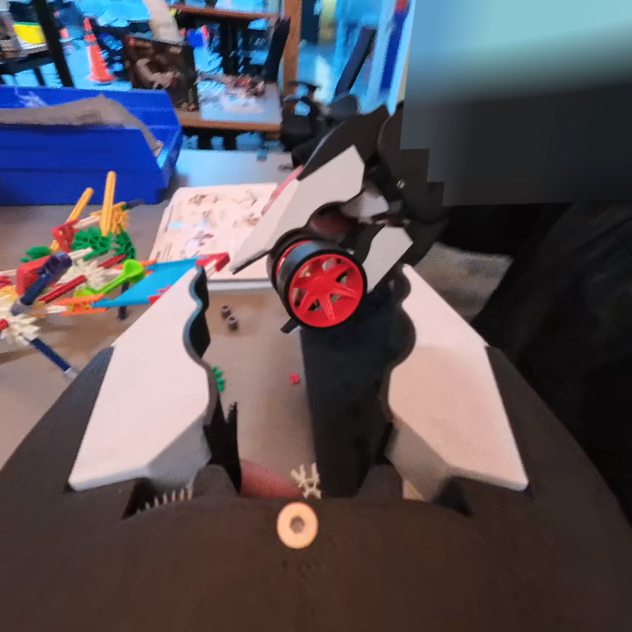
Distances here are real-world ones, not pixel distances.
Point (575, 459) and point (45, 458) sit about 10.0 cm from each other.
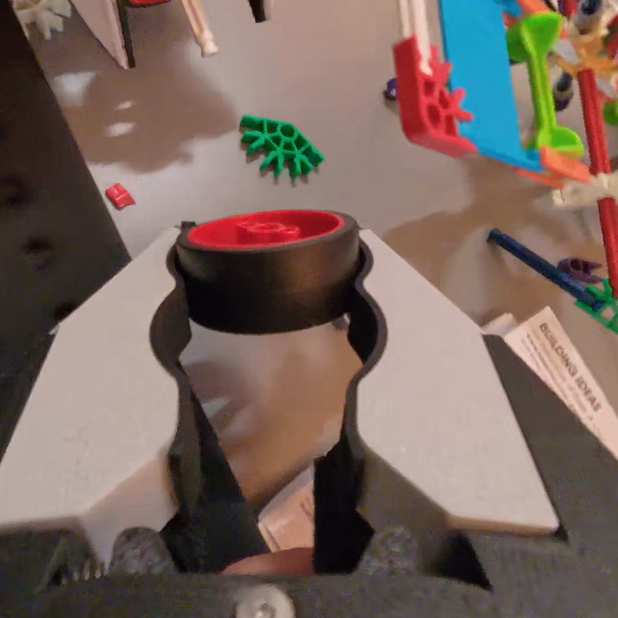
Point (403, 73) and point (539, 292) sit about 16.3 cm from each other.
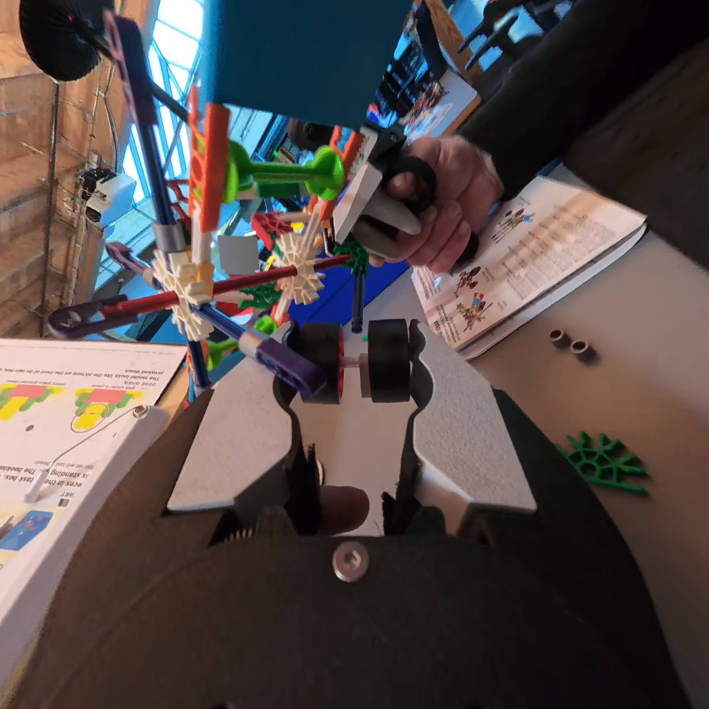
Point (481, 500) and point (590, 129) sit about 31.4 cm from each other.
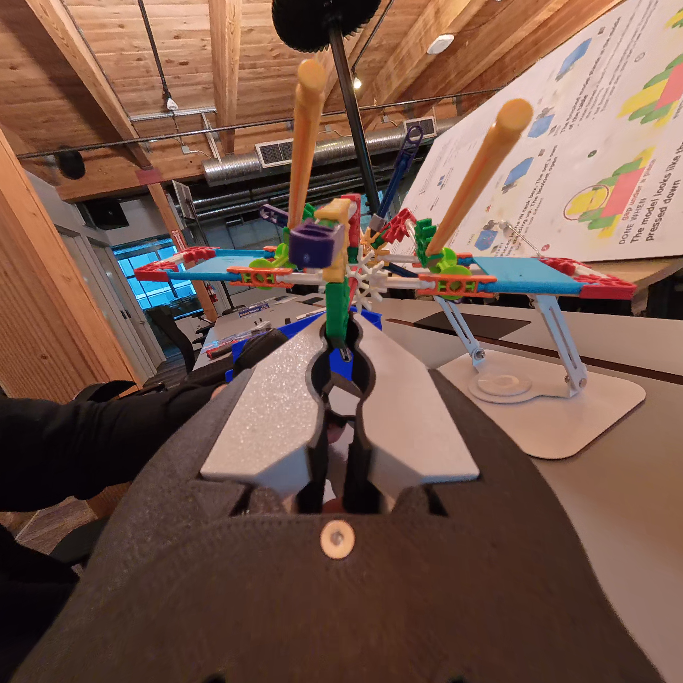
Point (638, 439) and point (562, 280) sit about 25.5 cm from each other.
